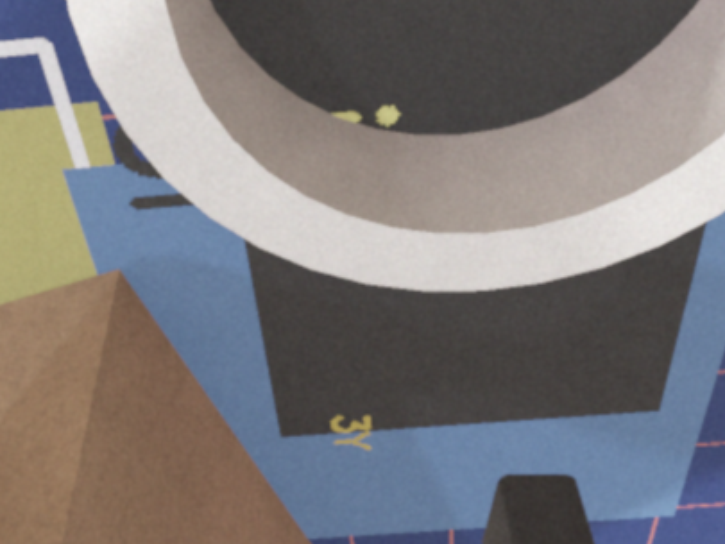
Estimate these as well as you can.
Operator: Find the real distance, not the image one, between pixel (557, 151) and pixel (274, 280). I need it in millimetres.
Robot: 56 mm.
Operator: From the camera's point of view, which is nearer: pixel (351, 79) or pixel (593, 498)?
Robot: Pixel (351, 79).
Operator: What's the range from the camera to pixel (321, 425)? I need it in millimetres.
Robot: 191 mm.
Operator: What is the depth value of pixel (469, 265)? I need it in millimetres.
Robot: 129 mm.
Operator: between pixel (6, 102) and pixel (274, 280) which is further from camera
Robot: Pixel (274, 280).
